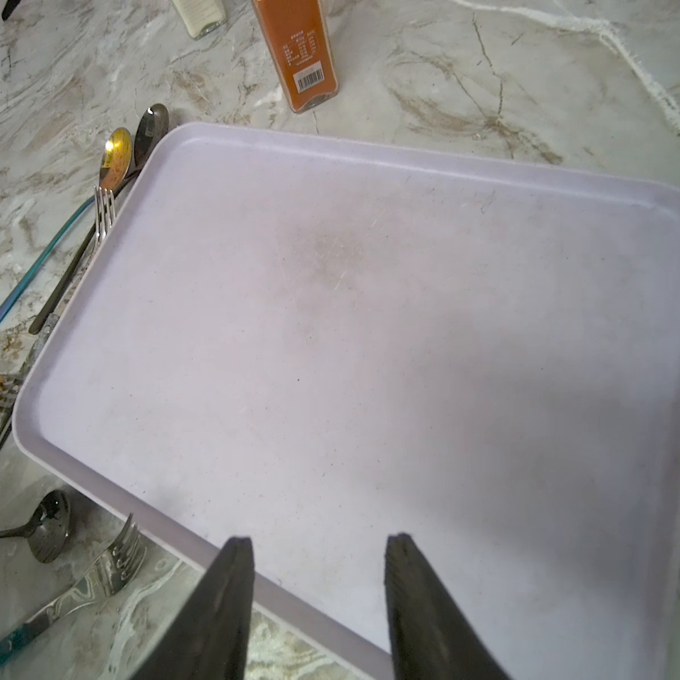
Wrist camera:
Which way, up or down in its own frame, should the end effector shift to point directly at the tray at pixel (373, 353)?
Down.
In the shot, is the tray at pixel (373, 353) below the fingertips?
No.
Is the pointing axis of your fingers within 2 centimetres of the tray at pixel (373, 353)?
No.
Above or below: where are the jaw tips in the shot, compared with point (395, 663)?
Above.
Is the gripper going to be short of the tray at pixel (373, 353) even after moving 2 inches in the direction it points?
Yes.
